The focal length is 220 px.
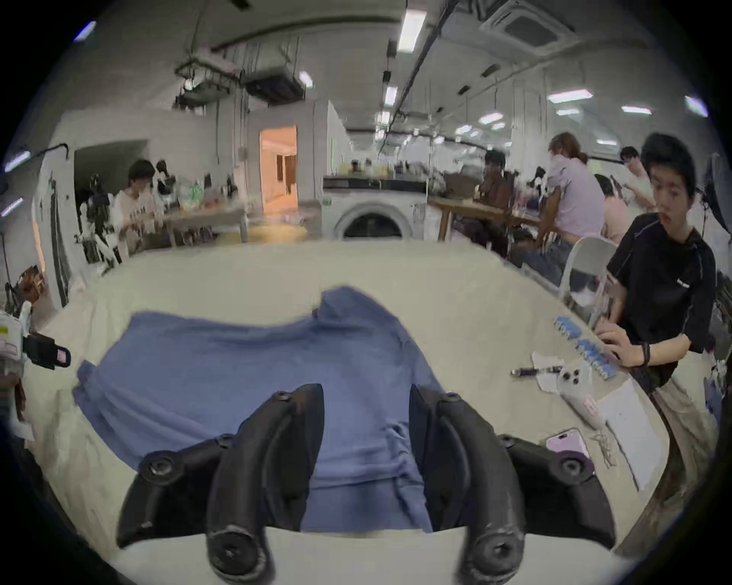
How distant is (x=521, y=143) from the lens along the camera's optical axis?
154.72 inches

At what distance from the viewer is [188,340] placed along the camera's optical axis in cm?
30.8

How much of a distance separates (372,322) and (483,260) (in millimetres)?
622

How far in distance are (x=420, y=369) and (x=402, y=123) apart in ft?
26.421

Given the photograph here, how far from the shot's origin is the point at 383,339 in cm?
34.3

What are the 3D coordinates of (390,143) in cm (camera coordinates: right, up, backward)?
(82.2, 498.6, -612.8)

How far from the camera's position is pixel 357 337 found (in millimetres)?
342

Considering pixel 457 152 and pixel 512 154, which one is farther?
pixel 457 152

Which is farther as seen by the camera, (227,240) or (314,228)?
(314,228)

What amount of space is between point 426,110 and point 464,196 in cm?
701.3

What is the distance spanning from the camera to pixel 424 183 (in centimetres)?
107.4

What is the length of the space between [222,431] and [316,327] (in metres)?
0.210

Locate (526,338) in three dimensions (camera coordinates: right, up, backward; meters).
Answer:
(0.326, -0.094, -0.358)

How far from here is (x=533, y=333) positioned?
0.371m

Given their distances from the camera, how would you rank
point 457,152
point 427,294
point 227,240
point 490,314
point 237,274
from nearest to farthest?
point 490,314 < point 427,294 < point 237,274 < point 227,240 < point 457,152

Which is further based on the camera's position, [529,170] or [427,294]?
[529,170]

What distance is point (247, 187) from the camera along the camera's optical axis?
5112mm

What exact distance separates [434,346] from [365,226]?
982 mm

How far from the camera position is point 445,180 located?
1.309 metres

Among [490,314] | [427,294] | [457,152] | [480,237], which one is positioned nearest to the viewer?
[490,314]

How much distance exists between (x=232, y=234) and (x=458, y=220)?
2.104 metres

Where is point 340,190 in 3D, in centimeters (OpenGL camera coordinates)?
(-13.6, 55.1, -108.1)

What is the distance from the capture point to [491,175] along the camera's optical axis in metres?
1.042
